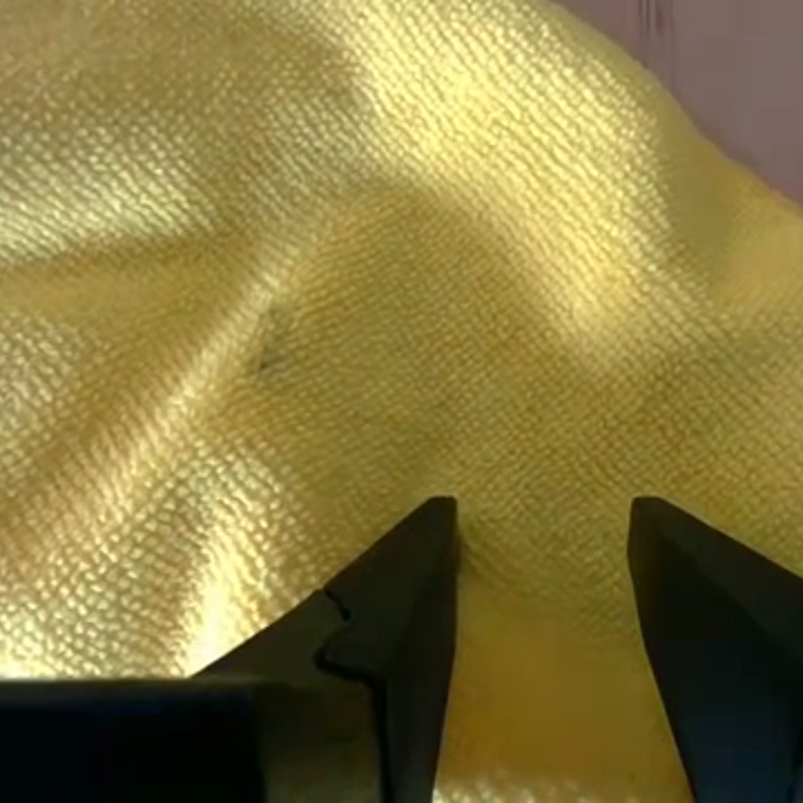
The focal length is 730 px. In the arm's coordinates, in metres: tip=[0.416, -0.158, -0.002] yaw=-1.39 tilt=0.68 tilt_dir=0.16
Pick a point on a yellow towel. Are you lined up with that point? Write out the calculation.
Yellow towel: pixel (248, 268)
Going straight down, the gripper lands at: (555, 535)
Error right in the picture ~ -0.050 m
Error up in the picture ~ 0.044 m
Picture right, in the arm's axes = (cos(yaw), sin(yaw)) = (cos(-1.39), sin(-1.39)) = (0.180, -0.984)
Picture up, in the arm's axes = (-sin(yaw), cos(yaw)) = (0.984, 0.180)
Move = error right * picture right + error up * picture up = -0.050 * (0.180, -0.984) + 0.044 * (0.984, 0.180) = (0.034, 0.057) m
Goal = tip + move = (0.416, -0.158) + (0.034, 0.057) = (0.450, -0.101) m
Distance to move = sqrt(0.034**2 + 0.057**2) = 0.066 m
Lined up (within 0.02 m)? 0.066 >= 0.02, so no
